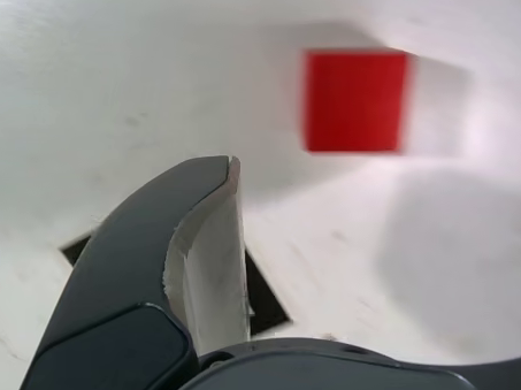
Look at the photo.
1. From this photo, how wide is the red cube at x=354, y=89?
39 mm
